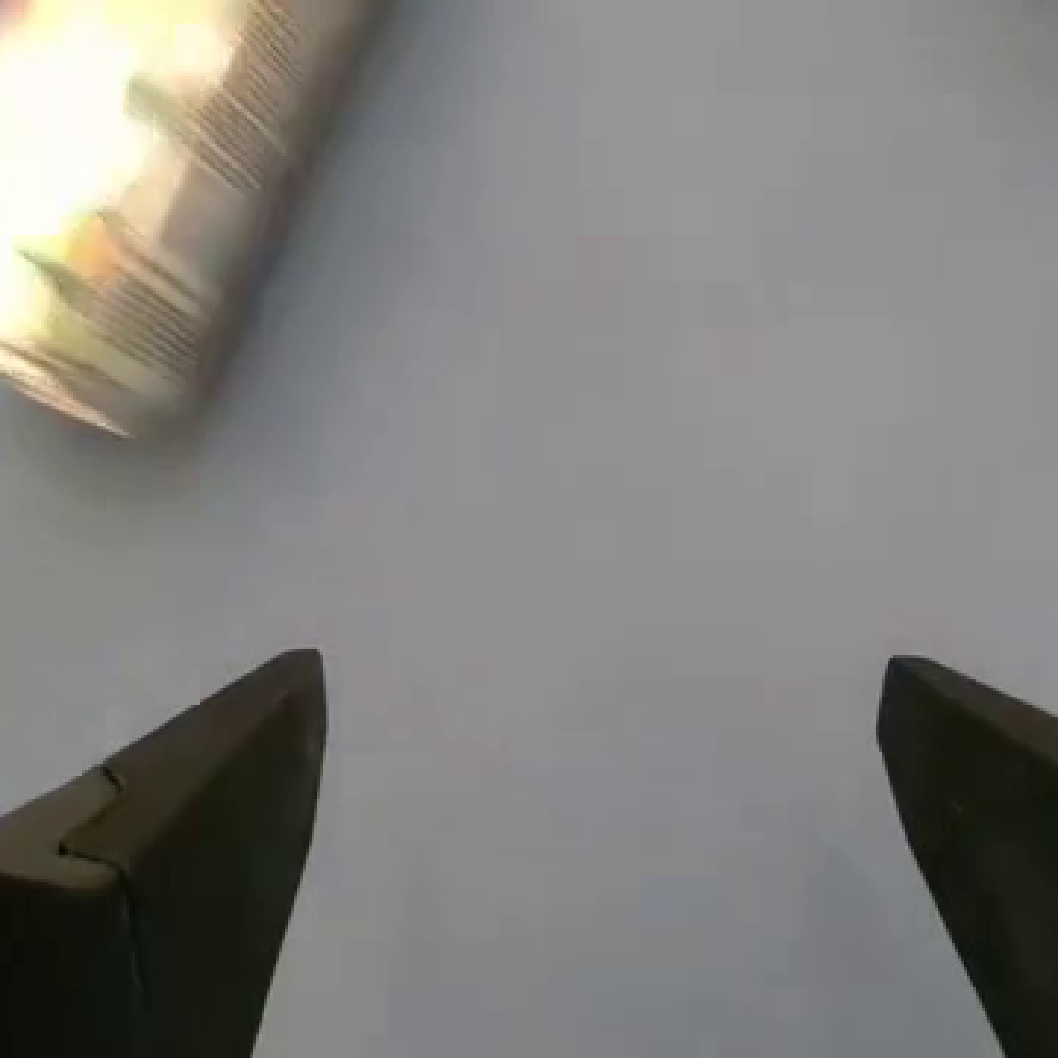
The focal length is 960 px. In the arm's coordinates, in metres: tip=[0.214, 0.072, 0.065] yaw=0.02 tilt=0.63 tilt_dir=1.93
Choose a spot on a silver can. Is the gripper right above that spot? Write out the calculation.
Silver can: pixel (69, 248)
Going straight down, the gripper lands at: (685, 722)
Error right in the image ≈ -0.104 m
Error up in the image ≈ 0.083 m
Image right, in the arm's axes = (cos(yaw), sin(yaw)) = (cos(0.02), sin(0.02)) = (1.000, 0.020)
Image up, in the arm's axes = (-sin(yaw), cos(yaw)) = (-0.020, 1.000)
Move = error right × image right + error up × image up = -0.104 × (1.000, 0.020) + 0.083 × (-0.020, 1.000) = (-0.106, 0.081) m
Goal = tip + move = (0.214, 0.072) + (-0.106, 0.081) = (0.108, 0.153) m
Length of the move = √((-0.106)² + 0.081²) = 0.133 m
Lined up (within 0.02 m)? 0.133 ≥ 0.02, so no
